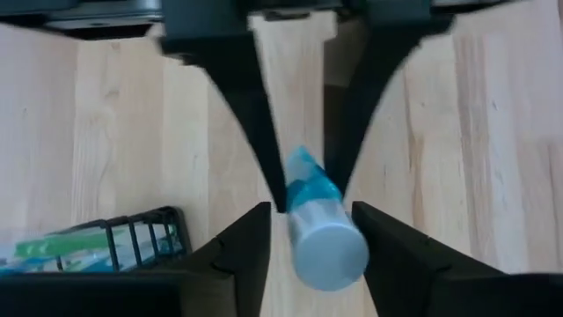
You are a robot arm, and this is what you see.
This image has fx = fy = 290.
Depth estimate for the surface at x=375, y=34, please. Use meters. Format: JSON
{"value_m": 0.084}

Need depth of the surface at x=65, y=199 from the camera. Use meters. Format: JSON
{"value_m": 0.281}

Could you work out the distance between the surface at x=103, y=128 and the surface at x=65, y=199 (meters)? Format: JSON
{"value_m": 0.080}

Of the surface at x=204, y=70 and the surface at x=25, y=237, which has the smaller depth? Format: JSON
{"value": "surface at x=204, y=70"}

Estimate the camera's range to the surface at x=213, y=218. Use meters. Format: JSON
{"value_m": 0.267}

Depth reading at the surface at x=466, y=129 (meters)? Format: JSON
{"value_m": 0.256}

